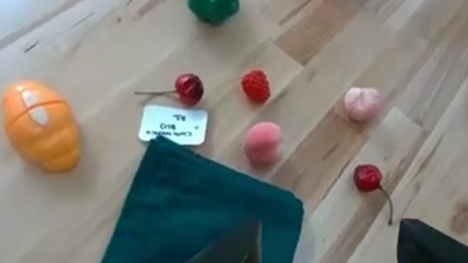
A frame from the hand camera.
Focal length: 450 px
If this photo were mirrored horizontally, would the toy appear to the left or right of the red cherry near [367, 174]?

right

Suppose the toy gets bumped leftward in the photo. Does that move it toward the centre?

no

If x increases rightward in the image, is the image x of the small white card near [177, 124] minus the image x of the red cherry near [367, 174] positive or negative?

negative

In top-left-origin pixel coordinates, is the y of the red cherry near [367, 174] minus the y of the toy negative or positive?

positive

